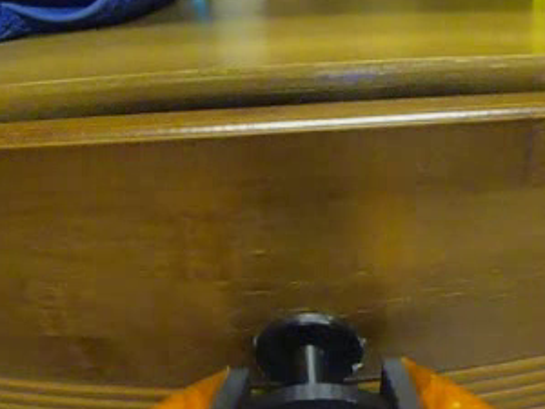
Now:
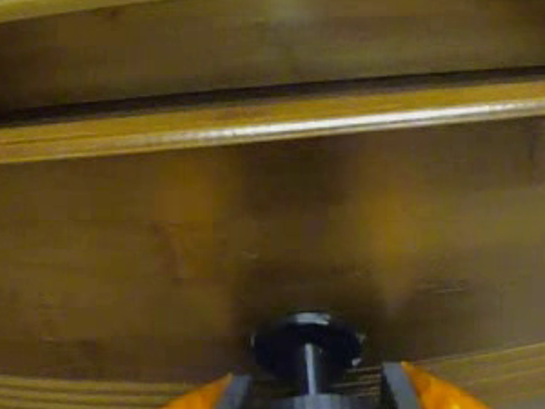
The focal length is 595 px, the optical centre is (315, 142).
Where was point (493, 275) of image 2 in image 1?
moved
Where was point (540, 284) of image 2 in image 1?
moved
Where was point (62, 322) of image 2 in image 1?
moved
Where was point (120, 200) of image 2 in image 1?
moved
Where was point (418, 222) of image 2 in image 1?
moved
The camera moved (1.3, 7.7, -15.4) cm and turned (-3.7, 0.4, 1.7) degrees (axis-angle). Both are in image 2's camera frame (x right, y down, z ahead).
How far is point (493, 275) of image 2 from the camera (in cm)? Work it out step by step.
In image 1: it moved, so can't triangulate
Depth by eye ≈ 15.7 cm
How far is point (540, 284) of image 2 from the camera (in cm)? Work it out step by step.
In image 1: it moved, so can't triangulate
Depth by eye ≈ 16.0 cm
